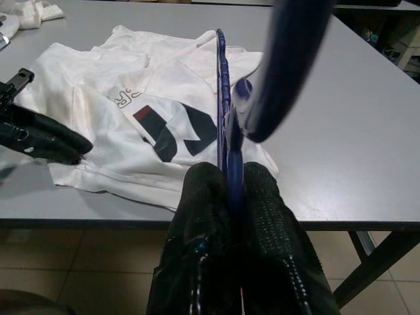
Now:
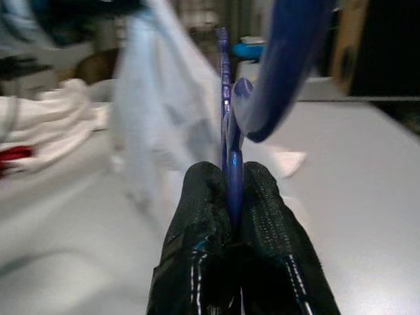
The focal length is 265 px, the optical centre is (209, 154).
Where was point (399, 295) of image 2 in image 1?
[339, 165]
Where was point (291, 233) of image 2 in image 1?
on the gripper
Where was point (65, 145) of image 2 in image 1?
out of view
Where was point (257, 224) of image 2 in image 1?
on the gripper
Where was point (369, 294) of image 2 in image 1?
[315, 166]
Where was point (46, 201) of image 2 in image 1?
out of view
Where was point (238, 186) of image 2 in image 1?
on the gripper
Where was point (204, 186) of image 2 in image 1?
on the gripper
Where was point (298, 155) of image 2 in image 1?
[256, 54]
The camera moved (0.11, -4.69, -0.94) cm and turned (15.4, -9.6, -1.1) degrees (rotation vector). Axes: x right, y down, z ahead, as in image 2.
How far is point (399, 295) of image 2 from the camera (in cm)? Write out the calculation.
In image 1: (339, 165)
Lens distortion: small
Without the rotation = (339, 165) rotated by (-15.4, 9.6, 1.1) degrees = (408, 248)
Parallax in y = 248 - 295 = -47 px
Pixels from centre = 248 - 154 = 94 px
Depth = (focal length · move down - pixels from centre · move ahead) / parallax = (265 · (-4.69) - 94 · (-0.94)) / (-47) = (-1242.85 - (-88.36)) / (-47) = -1154.49 / (-47) = 24.6 cm
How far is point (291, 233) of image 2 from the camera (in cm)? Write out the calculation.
In image 1: it moves with the camera, so can't triangulate
Depth by eye ≈ 6.1 cm
